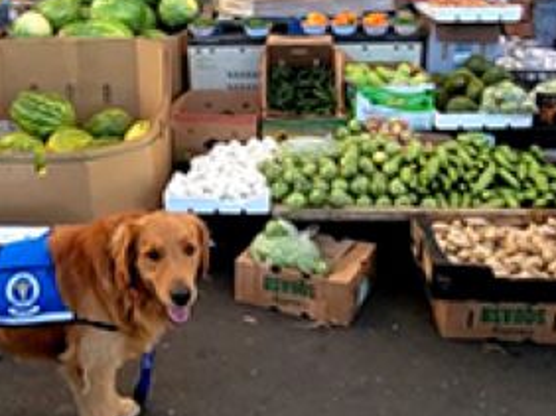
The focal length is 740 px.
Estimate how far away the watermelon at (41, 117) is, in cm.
375.6
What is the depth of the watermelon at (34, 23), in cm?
446.9
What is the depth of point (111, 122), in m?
3.832
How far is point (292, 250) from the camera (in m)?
2.933
